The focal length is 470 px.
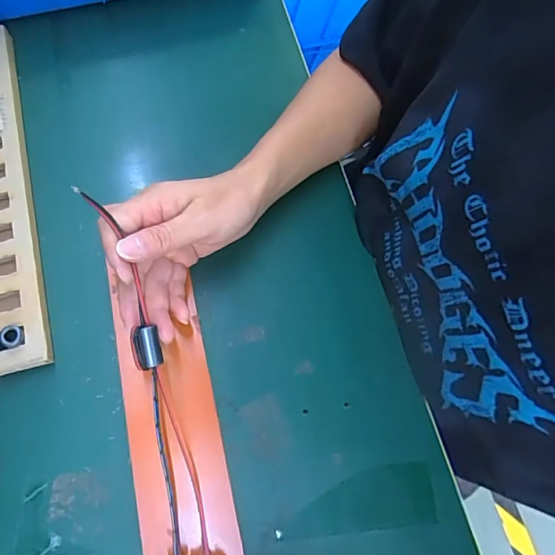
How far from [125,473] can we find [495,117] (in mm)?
356

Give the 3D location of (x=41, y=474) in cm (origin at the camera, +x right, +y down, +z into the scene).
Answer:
(-18.6, 15.2, 35.9)

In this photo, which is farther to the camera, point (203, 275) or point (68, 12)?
point (68, 12)

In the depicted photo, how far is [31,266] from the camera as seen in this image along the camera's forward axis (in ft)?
1.23

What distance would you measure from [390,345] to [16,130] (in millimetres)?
396

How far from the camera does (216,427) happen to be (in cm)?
39.0

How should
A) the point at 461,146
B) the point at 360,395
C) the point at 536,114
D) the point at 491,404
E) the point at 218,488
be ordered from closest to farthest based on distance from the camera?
the point at 536,114, the point at 461,146, the point at 491,404, the point at 218,488, the point at 360,395

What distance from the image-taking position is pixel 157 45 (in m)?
0.47

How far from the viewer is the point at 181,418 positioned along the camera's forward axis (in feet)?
1.26

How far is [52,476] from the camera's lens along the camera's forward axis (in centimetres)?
36.1

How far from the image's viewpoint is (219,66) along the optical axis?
1.581 feet

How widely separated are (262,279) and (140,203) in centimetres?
14.3

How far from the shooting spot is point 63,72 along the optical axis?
0.44 metres

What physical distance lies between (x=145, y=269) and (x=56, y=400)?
0.441ft

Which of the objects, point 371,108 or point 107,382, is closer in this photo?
point 107,382

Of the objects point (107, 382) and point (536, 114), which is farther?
point (107, 382)

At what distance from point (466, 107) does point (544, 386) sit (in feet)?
0.54

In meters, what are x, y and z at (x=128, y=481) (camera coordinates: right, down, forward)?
(-0.120, 0.157, 0.373)

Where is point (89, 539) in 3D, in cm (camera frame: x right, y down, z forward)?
(-14.3, 19.2, 35.6)

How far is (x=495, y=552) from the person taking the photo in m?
1.08

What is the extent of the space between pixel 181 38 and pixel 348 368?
375 mm

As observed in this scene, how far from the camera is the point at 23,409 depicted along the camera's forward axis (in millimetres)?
365

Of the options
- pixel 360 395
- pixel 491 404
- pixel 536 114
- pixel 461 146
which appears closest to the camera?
pixel 536 114
